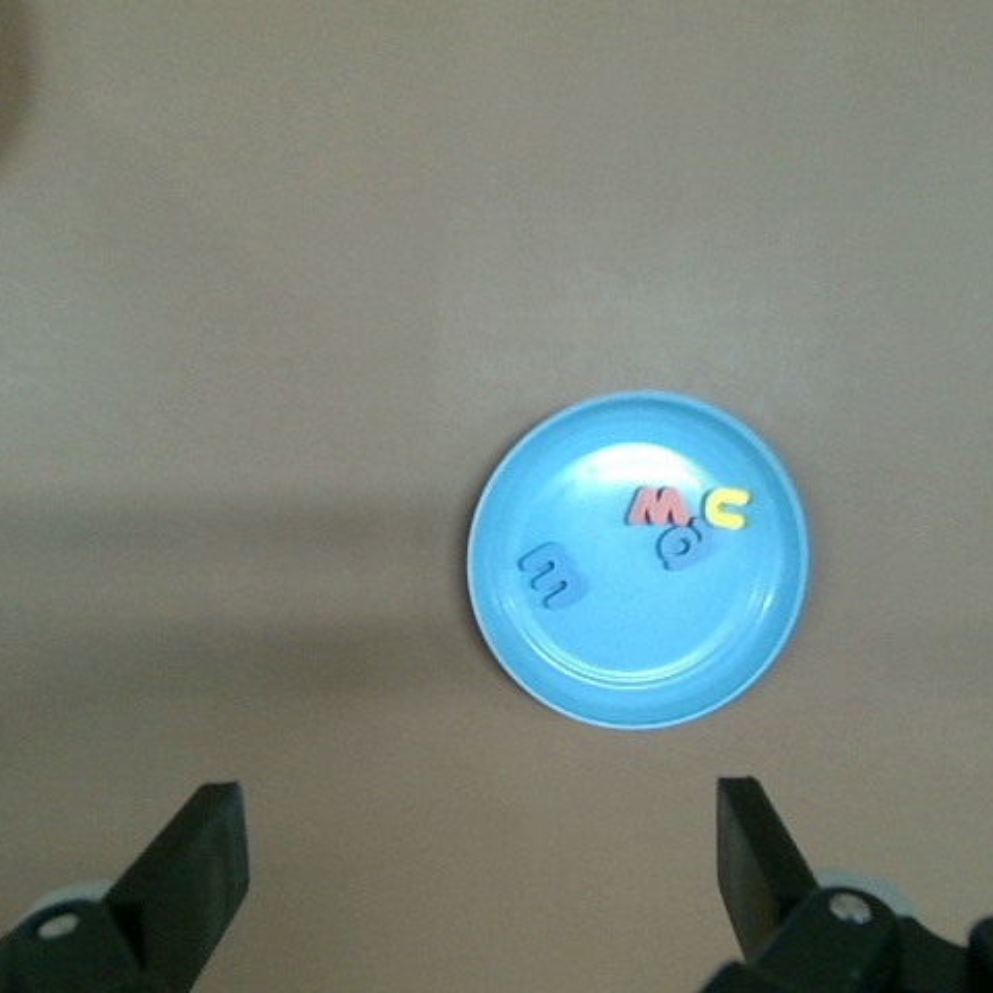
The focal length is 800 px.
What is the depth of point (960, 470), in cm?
48.4
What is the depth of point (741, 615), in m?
0.48
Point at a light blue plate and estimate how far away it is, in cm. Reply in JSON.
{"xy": [644, 621], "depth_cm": 48.2}
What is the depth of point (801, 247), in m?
0.47
